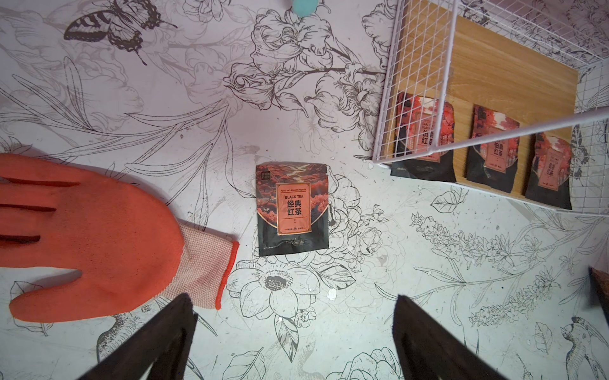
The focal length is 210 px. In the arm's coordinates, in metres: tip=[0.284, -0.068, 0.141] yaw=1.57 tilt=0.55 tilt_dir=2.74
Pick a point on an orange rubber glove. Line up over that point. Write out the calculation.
Orange rubber glove: at (79, 220)
Spot straight below the gripper: (265, 242)
Offset right in the image ≈ -0.154 m
Offset up in the image ≈ 0.028 m
Image right, in the arm's axes = (cos(yaw), sin(yaw)) = (cos(1.57), sin(1.57)) = (0.001, 1.000)
Image up, in the arm's axes = (-sin(yaw), cos(yaw)) = (-1.000, 0.001)
Move = offset right · image right + offset up · image up = -0.154 · (0.001, 1.000) + 0.028 · (-1.000, 0.001) = (-0.028, -0.154) m
New position = tip + move = (0.284, -0.068) + (-0.028, -0.154) = (0.256, -0.222) m
Length of the move = √((-0.028)² + (-0.154)²) = 0.157 m
Lined up before moving (within 0.02 m)? 0.157 ≥ 0.02, so no
